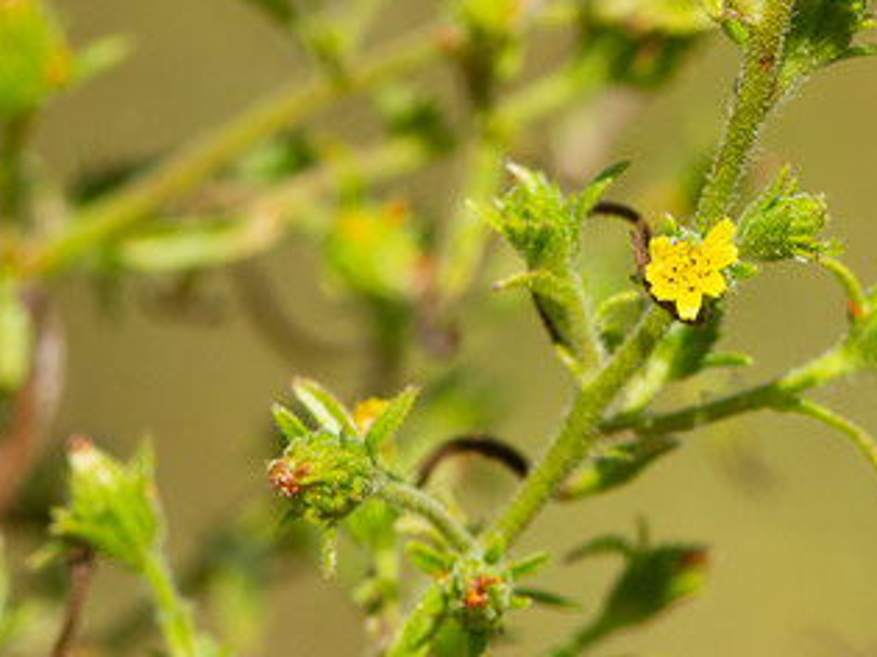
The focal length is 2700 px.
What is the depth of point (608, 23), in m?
0.160
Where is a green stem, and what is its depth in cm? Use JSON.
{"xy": [229, 148], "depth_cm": 16.6}
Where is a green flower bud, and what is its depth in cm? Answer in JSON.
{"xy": [9, 48], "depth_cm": 16.3}
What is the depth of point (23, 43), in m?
0.163
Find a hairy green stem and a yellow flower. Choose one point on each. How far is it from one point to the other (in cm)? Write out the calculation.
Hairy green stem: at (741, 399), depth: about 11.8 cm
Yellow flower: at (691, 268), depth: about 10.8 cm
Gap in the image plane: about 0.7 cm
Depth gap = 11.8 - 10.8 = 1.0 cm
Distance = sqrt(gap in the image plane^2 + depth gap^2) = sqrt(0.7^2 + 1.0^2) = 1.2 cm
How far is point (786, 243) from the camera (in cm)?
11.0
